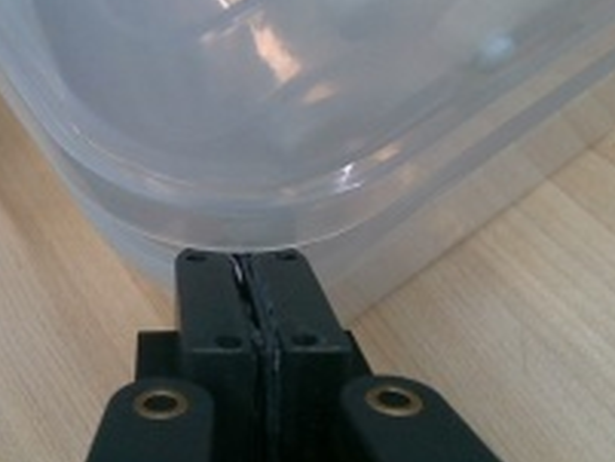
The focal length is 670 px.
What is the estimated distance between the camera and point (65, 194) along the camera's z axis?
0.759 ft

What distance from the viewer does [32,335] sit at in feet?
0.693

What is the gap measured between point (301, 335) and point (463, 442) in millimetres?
23

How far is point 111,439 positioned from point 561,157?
20.1 centimetres

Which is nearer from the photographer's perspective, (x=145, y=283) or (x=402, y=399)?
(x=402, y=399)

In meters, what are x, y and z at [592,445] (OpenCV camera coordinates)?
(0.080, 0.062, 0.207)

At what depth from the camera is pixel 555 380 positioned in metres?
0.213

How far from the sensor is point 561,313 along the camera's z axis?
0.221 meters

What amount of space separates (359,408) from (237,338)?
0.71 inches

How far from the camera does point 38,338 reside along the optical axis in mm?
211

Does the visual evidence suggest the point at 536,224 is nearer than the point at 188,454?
No

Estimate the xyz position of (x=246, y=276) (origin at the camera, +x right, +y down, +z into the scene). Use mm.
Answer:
(-9, 7, 99)

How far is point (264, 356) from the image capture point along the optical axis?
0.266 feet

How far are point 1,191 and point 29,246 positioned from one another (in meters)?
0.026

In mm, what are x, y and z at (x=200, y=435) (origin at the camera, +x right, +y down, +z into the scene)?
(-11, 20, 64)

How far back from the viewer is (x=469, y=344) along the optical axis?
21.6 centimetres

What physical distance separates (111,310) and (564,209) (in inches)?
5.96

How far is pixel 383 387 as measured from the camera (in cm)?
7.5

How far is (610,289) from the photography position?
0.736 ft

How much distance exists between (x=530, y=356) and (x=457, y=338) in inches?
0.84
